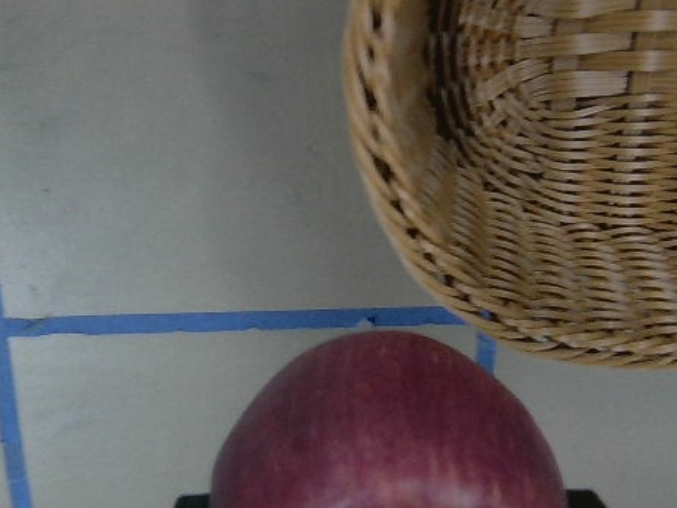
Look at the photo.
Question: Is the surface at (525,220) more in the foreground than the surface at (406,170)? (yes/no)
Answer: no

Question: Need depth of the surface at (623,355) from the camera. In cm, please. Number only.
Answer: 28.4

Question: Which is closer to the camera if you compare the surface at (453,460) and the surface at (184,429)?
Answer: surface at (453,460)

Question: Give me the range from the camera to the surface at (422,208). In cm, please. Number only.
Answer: 26.1

